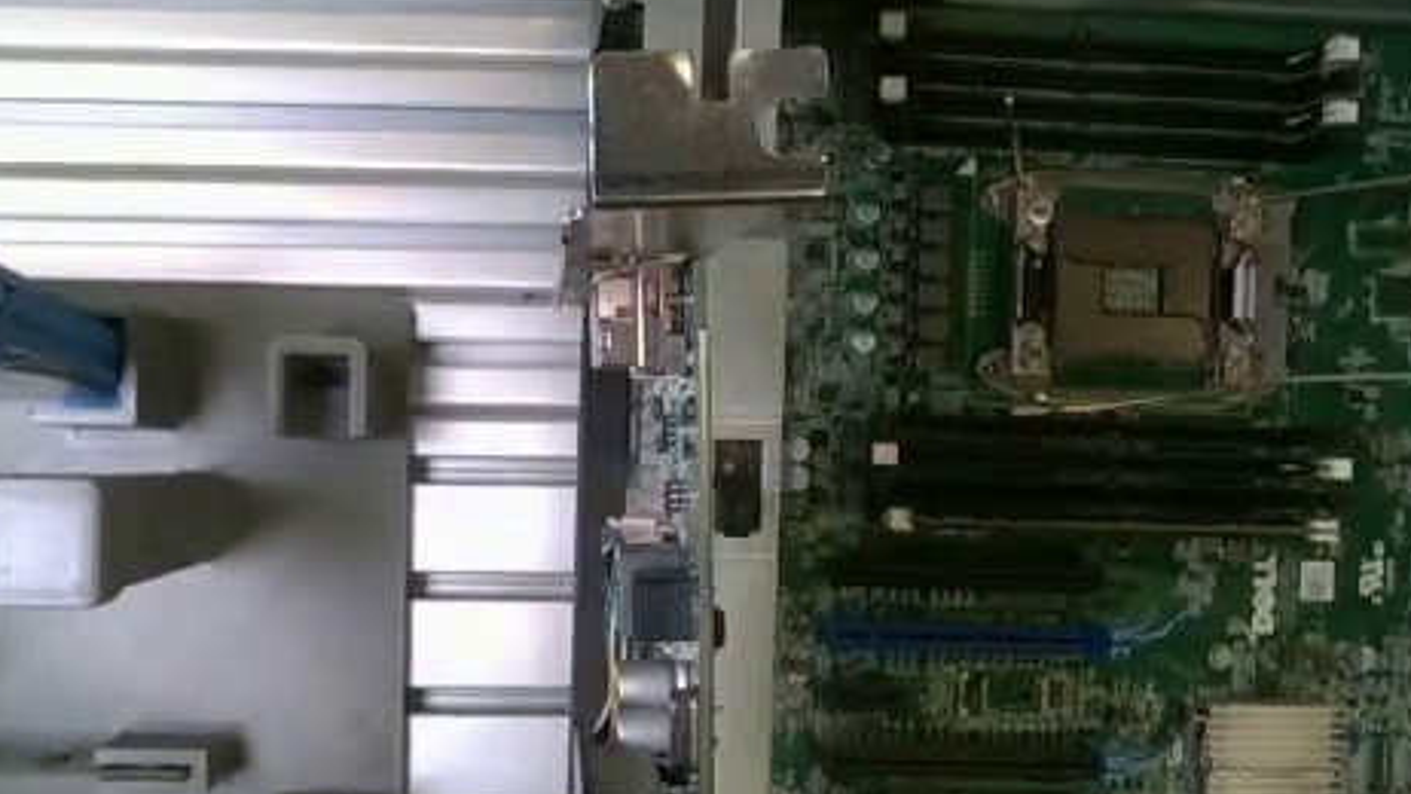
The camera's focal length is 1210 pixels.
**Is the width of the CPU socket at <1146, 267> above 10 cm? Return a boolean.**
false

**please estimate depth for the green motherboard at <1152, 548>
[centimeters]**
39.6 cm.

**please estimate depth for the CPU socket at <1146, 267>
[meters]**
Approximately 0.393 m.

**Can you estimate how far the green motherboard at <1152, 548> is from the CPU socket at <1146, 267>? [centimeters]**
My estimate is 9.3 cm.

